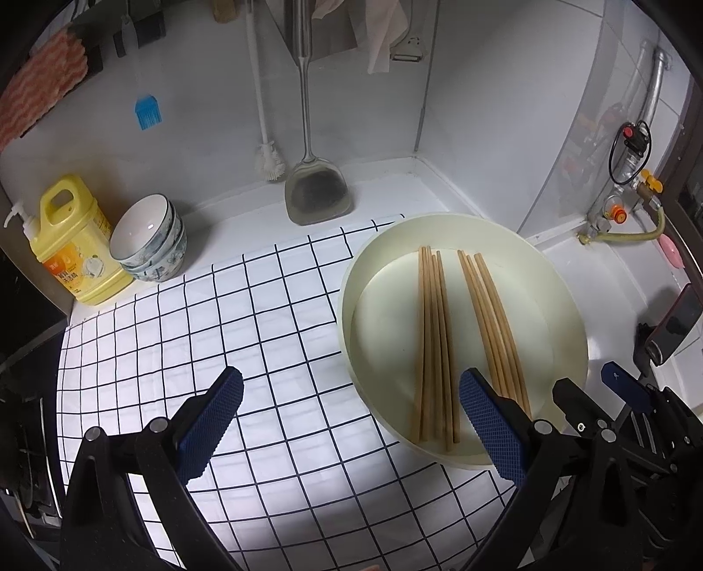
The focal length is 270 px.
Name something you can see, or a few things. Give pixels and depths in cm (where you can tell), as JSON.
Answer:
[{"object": "grid cloth", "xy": [220, 316], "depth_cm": 31.5}, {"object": "spatula", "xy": [314, 193], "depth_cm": 36.1}, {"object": "yellow bottle", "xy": [73, 244]}]

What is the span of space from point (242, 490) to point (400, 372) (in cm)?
21.3

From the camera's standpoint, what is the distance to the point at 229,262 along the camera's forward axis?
0.341 meters

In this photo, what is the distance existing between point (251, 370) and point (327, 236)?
0.661ft

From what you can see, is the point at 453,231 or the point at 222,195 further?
the point at 222,195

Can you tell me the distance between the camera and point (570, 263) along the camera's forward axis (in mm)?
388

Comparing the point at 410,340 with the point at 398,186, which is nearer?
the point at 410,340

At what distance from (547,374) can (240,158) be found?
20.43 inches

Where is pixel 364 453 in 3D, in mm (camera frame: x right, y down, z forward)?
(13, 161, 239)

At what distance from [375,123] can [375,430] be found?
0.453m

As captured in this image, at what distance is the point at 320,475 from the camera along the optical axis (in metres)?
0.224

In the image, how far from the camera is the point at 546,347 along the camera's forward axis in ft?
0.898

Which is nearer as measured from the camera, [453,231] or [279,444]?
[279,444]

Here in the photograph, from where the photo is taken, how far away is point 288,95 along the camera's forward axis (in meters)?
0.295

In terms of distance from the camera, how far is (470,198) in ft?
1.286

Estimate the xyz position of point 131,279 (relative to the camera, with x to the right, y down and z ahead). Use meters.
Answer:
(-0.365, -0.023, 0.338)

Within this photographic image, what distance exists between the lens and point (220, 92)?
25.0cm

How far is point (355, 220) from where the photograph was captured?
0.414m
